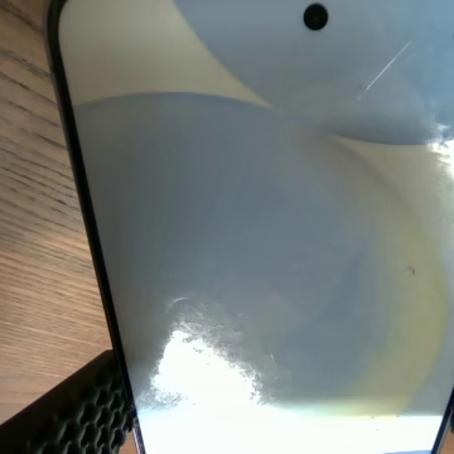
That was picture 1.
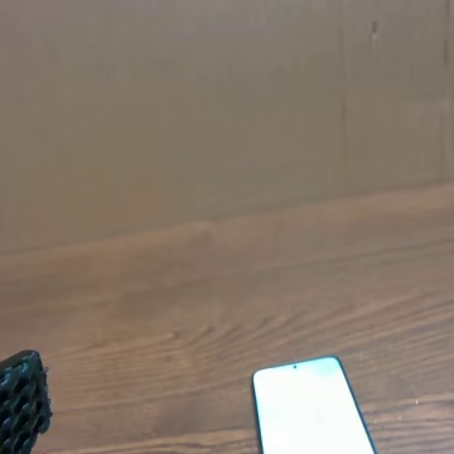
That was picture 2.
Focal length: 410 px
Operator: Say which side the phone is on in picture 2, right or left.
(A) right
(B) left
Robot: (A) right
